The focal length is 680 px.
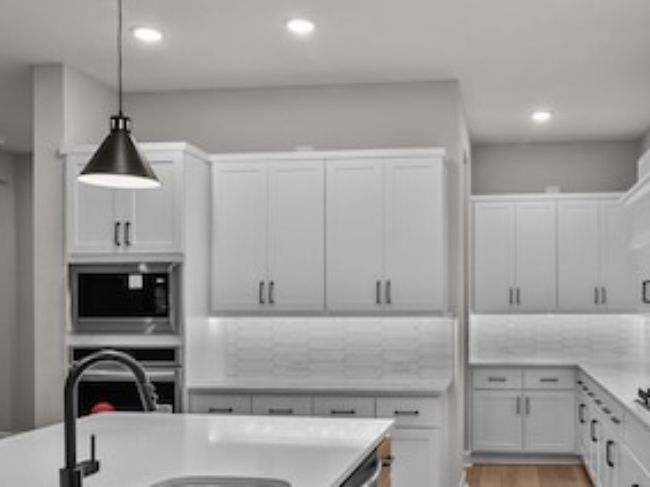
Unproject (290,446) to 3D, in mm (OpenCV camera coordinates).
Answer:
(-103, 681, 2283)

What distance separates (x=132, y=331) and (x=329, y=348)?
4.22ft

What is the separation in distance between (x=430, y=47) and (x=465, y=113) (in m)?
1.32

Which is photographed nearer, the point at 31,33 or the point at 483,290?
the point at 31,33

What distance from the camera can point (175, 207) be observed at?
14.4ft

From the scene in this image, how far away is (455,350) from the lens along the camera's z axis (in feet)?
15.9

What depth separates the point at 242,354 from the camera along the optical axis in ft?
16.3

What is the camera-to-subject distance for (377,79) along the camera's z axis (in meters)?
4.68

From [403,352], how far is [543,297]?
6.07 feet

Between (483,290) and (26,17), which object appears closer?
(26,17)

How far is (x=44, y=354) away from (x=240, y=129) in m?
1.96

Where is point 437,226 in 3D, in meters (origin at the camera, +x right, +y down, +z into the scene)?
(0.74, -0.11, 4.31)

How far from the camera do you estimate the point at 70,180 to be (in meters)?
4.55

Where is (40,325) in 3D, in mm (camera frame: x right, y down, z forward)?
(-1757, 529, 4621)

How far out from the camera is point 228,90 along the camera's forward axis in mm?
5081

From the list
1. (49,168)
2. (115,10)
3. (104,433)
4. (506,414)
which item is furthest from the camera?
(506,414)

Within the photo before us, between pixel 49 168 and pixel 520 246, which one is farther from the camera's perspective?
pixel 520 246

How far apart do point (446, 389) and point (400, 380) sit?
14.3 inches

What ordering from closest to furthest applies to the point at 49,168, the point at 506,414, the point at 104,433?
the point at 104,433, the point at 49,168, the point at 506,414

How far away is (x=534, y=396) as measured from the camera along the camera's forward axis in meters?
5.63

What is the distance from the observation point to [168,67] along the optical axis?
15.4ft

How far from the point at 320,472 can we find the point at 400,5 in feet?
8.16

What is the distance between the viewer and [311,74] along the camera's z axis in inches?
184
